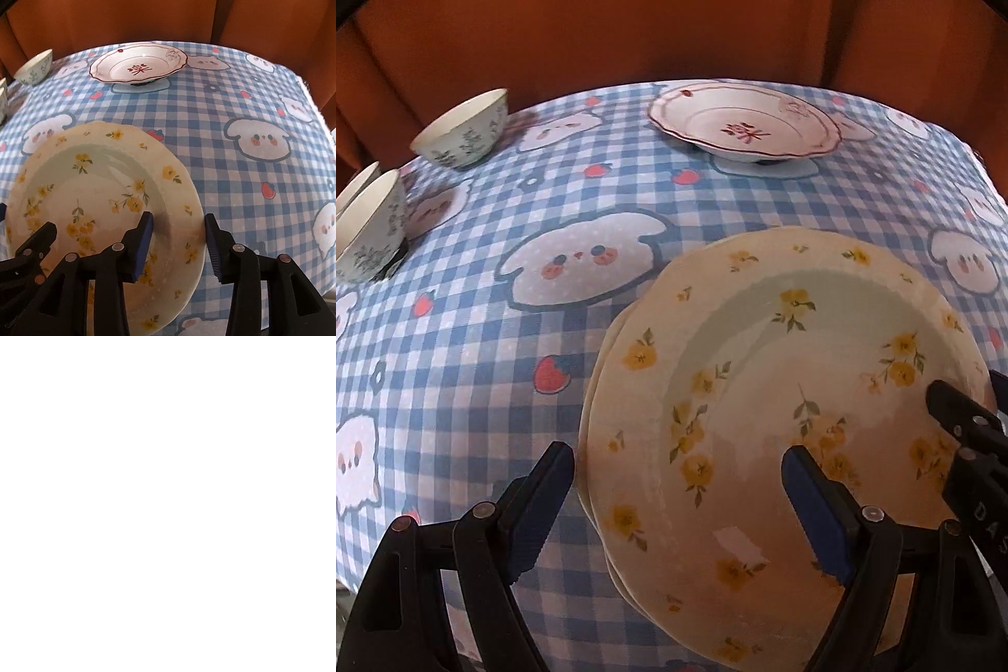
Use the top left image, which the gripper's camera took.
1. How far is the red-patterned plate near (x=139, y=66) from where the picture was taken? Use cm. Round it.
It's about 27 cm away.
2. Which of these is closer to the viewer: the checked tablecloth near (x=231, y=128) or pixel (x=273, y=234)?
Pretty sure it's pixel (x=273, y=234).
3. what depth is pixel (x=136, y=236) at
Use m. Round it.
It's about 0.09 m away.
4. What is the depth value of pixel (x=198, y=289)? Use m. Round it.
0.12 m or so.
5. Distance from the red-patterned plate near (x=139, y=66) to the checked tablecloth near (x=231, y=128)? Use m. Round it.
About 0.22 m apart.
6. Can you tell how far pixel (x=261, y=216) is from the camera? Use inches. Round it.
I'd estimate 6 in.
